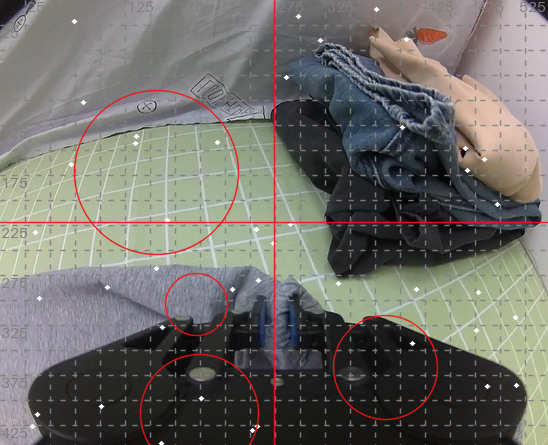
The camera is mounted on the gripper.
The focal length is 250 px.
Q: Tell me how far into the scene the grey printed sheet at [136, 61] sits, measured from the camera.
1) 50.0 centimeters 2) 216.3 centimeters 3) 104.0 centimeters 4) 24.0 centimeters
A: 4) 24.0 centimeters
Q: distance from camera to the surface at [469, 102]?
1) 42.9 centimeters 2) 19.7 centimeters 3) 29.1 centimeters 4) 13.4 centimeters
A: 4) 13.4 centimeters
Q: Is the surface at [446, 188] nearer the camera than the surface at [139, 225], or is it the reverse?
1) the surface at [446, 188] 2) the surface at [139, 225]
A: 1) the surface at [446, 188]
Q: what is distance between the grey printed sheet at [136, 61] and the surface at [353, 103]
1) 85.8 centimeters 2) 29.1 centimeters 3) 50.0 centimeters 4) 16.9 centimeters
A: 2) 29.1 centimeters
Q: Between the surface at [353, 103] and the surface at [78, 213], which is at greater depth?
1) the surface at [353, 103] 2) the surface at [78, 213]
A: 2) the surface at [78, 213]
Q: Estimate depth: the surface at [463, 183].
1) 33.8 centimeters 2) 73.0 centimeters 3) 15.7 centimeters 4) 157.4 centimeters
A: 3) 15.7 centimeters
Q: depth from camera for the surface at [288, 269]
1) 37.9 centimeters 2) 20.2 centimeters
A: 2) 20.2 centimeters
